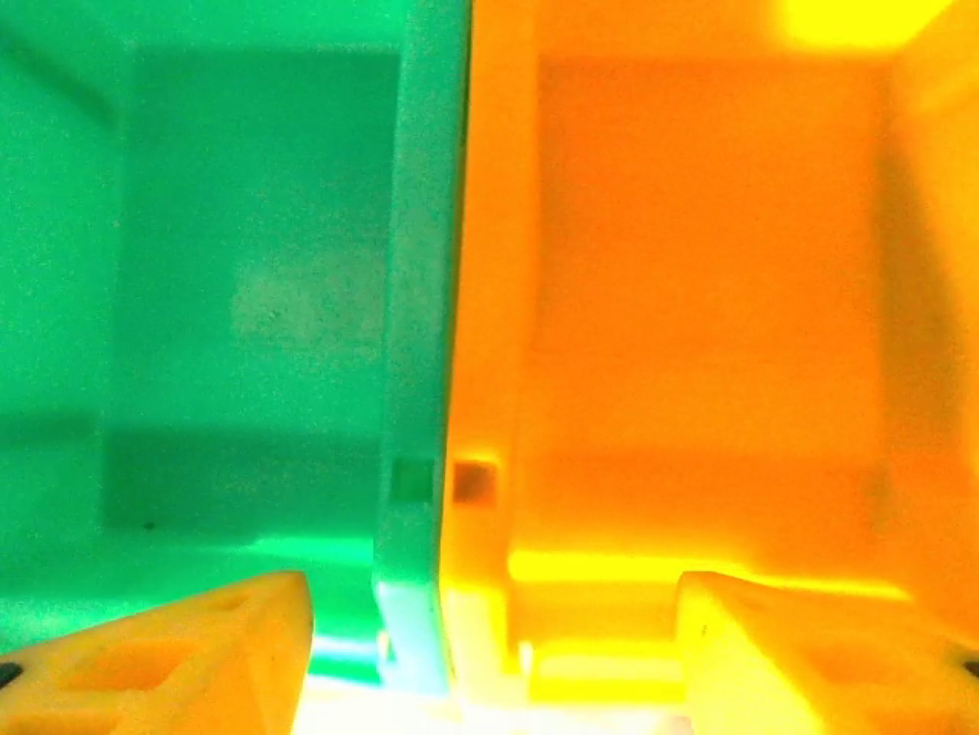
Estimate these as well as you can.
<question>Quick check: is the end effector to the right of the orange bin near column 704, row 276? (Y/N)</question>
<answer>N.</answer>
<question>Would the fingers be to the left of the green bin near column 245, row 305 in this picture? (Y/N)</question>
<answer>N.</answer>
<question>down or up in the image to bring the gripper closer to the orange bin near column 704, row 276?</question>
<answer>Up.</answer>
